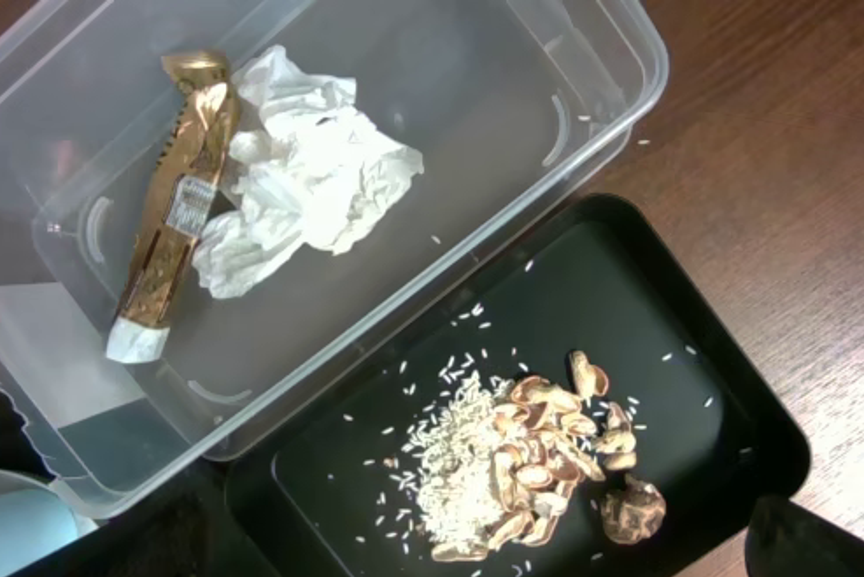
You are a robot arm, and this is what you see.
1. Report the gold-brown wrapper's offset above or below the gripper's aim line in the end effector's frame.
In the end effector frame, the vertical misalignment between the approach axis and the gold-brown wrapper is 2.1 centimetres up.
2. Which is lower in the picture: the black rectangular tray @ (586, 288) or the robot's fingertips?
The robot's fingertips are lower in the picture.
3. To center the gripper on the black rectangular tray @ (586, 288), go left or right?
With the gripper as reference, the black rectangular tray sits to the right.
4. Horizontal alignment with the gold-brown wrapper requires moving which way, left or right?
Horizontally, the gold-brown wrapper is offset from the gripper to the left.
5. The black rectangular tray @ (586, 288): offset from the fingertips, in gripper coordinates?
In the gripper's frame, the offset from the fingertips to the black rectangular tray @ (586, 288) is 6.2 centimetres right, 4.9 centimetres down and 22.7 centimetres forward.
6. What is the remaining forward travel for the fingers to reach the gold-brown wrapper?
In the gripper's forward direction, the gap from the tips to the gold-brown wrapper measures 23.6 centimetres.
